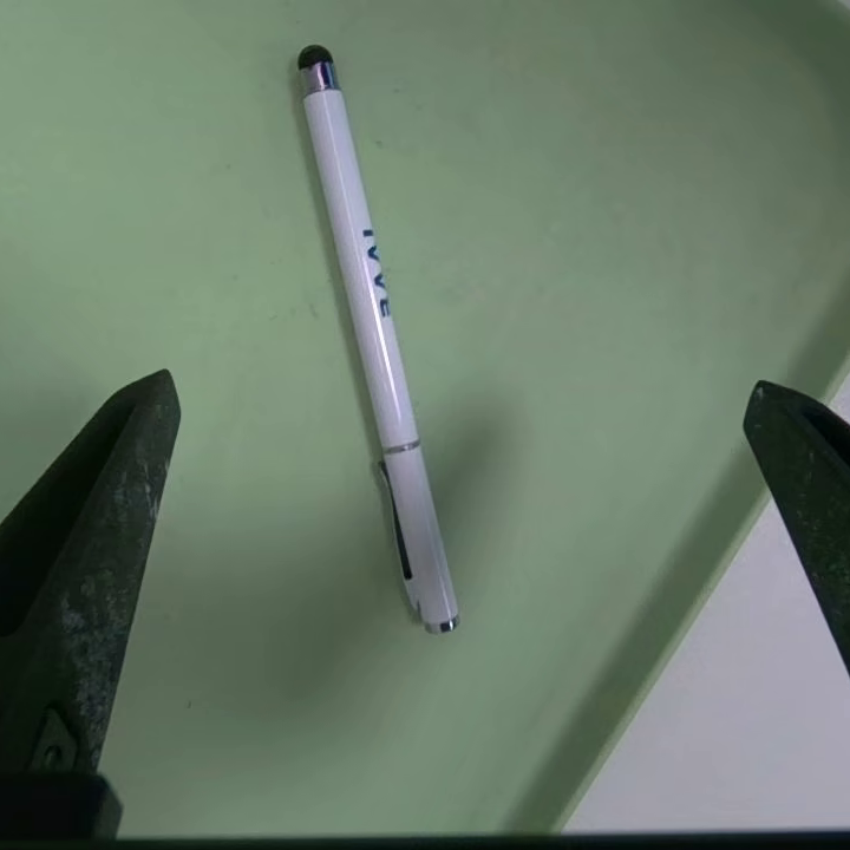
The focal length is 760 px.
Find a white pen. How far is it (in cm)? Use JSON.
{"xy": [423, 553], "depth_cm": 18.5}
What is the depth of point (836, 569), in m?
0.098
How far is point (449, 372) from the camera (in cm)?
18.8
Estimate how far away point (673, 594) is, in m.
0.198
